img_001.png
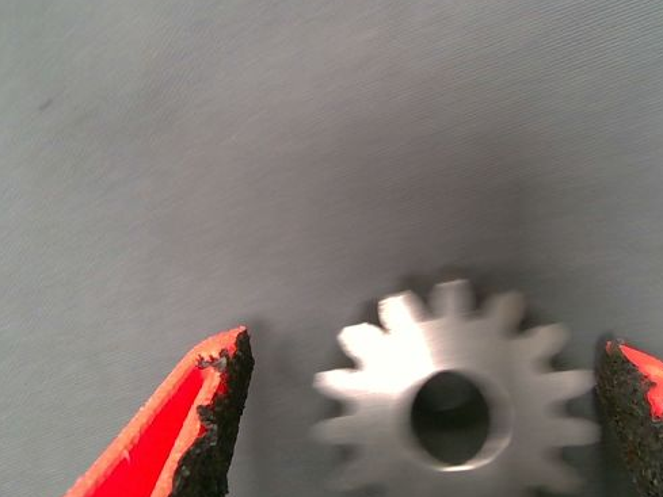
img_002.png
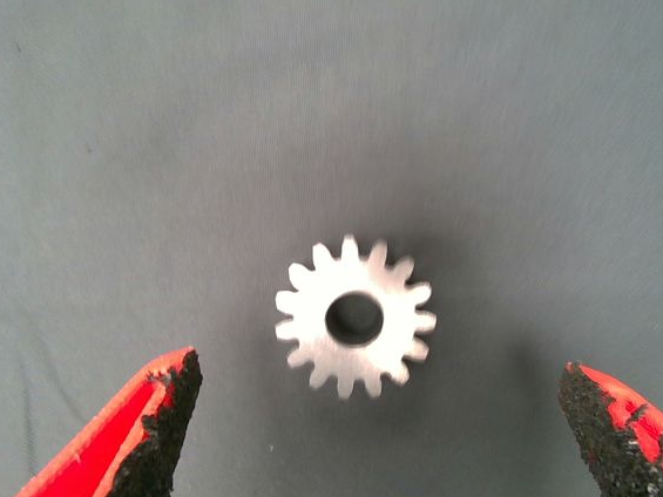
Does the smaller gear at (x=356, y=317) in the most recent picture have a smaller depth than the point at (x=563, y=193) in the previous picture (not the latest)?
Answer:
nope
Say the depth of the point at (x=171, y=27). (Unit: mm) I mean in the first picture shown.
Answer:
110 mm
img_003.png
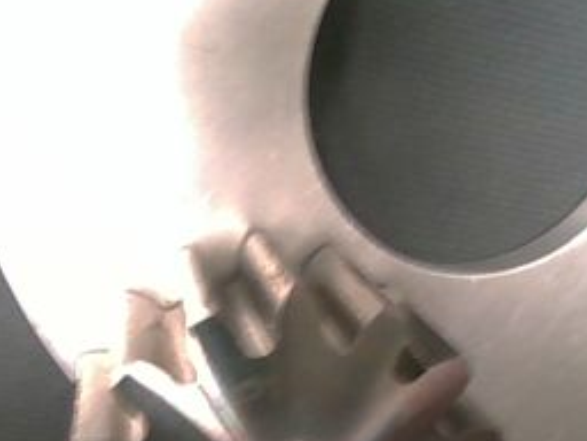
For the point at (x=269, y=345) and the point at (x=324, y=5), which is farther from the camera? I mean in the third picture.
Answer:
the point at (x=324, y=5)
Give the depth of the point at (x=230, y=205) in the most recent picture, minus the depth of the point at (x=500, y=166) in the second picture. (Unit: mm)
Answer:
-23 mm
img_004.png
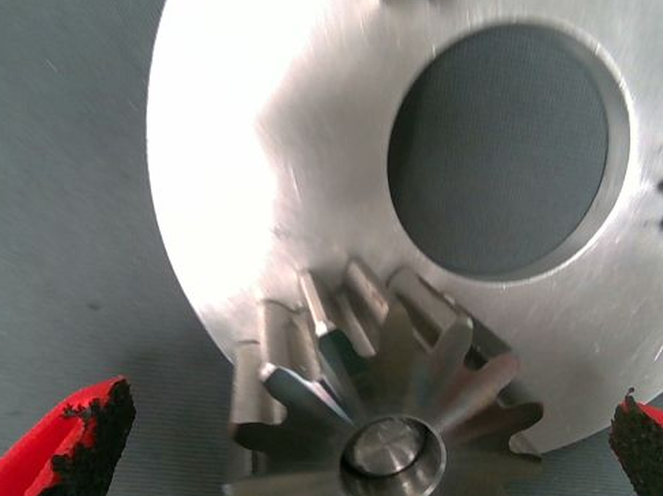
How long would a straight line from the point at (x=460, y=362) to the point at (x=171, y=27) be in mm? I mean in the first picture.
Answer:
87 mm
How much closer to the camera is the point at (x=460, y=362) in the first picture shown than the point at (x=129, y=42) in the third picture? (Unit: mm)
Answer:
32 mm
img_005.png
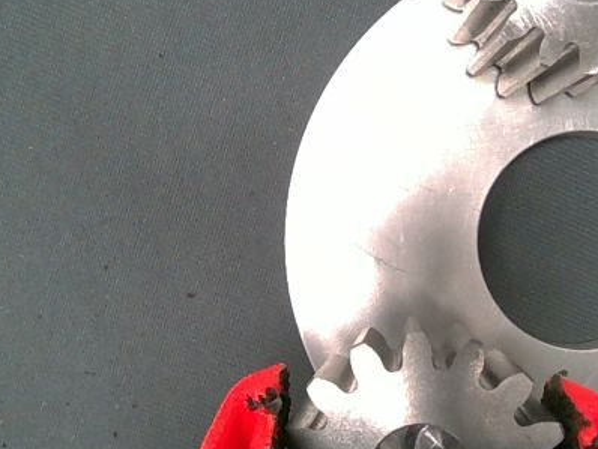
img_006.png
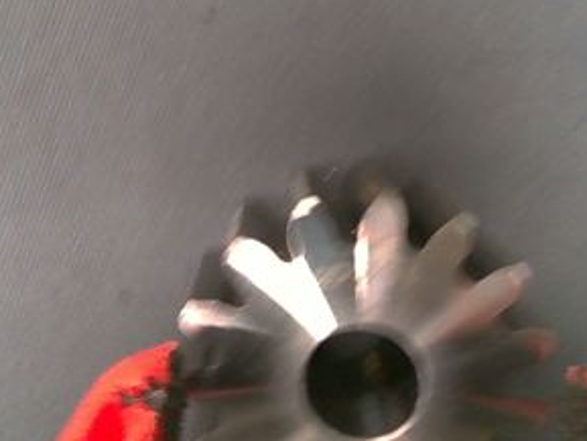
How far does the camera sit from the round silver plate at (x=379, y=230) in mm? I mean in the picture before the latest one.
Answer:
131 mm
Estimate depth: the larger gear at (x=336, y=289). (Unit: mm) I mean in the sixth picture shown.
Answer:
92 mm
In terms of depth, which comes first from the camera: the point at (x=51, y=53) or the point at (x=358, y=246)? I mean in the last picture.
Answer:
the point at (x=358, y=246)
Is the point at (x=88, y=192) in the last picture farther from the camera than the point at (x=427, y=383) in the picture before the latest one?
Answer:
yep
